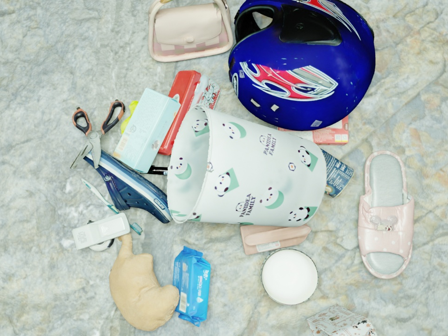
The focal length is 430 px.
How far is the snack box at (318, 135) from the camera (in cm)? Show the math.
Edges: (277, 129), (348, 117)
Physical size across the line of sight ≈ 16.0 cm
Apparent size = sqrt((348 - 277)^2 + (129 - 117)^2) = 72 px
Distance from the camera = focal length * physical size / apparent size = 430 * 16.0 / 72 = 95.6 cm
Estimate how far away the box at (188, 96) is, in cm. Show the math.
Edges: (201, 73), (169, 155)
Physical size across the line of sight ≈ 20.1 cm
Apparent size = sqrt((201 - 169)^2 + (155 - 73)^2) = 88 px
Distance from the camera = focal length * physical size / apparent size = 430 * 20.1 / 88 = 98.2 cm
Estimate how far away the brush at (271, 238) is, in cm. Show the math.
Edges: (240, 232), (310, 231)
Physical size across the line of sight ≈ 15.1 cm
Apparent size = sqrt((310 - 240)^2 + (232 - 231)^2) = 70 px
Distance from the camera = focal length * physical size / apparent size = 430 * 15.1 / 70 = 92.8 cm
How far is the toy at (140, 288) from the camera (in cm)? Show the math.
Edges: (119, 238), (174, 310)
Physical size across the line of sight ≈ 19.8 cm
Apparent size = sqrt((174 - 119)^2 + (310 - 238)^2) = 91 px
Distance from the camera = focal length * physical size / apparent size = 430 * 19.8 / 91 = 93.6 cm
